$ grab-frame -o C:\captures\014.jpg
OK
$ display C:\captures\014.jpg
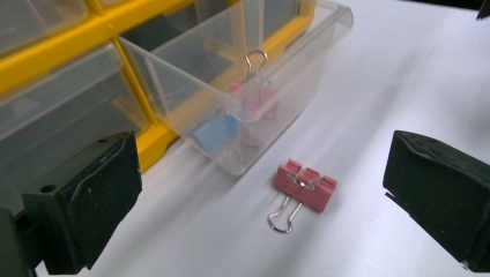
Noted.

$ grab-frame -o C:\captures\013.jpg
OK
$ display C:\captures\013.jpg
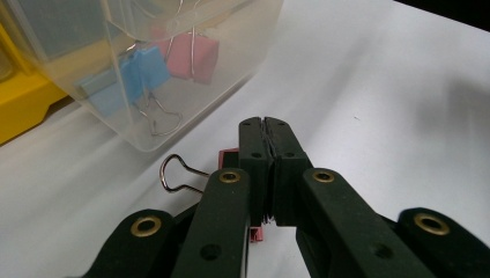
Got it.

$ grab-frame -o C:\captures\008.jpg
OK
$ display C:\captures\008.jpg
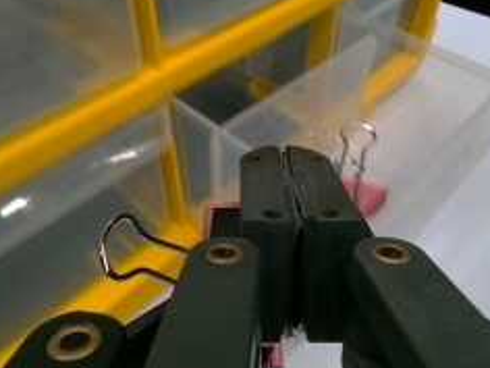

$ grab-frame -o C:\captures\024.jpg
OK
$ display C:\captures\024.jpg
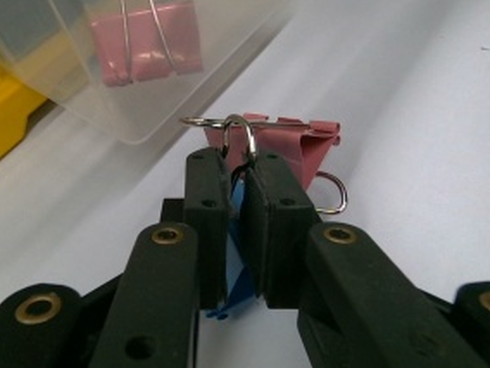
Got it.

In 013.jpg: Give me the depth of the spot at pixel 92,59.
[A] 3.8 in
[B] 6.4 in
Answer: A
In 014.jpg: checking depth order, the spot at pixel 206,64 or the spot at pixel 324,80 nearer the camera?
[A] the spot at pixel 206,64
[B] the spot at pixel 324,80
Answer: A
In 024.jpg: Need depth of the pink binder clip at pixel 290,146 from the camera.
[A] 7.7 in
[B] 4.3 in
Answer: B
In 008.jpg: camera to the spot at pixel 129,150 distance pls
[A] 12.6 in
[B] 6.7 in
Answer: B
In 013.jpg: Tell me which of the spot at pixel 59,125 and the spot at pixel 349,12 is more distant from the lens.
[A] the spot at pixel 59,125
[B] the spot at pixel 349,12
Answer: B
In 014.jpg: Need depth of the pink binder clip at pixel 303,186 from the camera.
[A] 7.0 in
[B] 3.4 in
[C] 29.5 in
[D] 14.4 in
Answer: A
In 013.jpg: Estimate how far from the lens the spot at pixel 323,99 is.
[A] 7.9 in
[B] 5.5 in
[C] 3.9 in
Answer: A
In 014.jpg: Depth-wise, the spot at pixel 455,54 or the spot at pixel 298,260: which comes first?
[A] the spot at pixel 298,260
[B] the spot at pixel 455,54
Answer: A
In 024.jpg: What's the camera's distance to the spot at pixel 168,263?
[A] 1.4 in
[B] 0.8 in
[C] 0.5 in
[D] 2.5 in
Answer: D
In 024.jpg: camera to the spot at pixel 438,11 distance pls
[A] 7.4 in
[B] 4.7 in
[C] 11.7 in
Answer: A
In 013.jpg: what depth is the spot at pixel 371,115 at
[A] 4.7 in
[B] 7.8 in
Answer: B
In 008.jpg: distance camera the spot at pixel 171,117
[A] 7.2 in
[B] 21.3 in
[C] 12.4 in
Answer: A
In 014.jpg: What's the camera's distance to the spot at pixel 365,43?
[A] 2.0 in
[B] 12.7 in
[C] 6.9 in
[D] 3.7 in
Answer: B
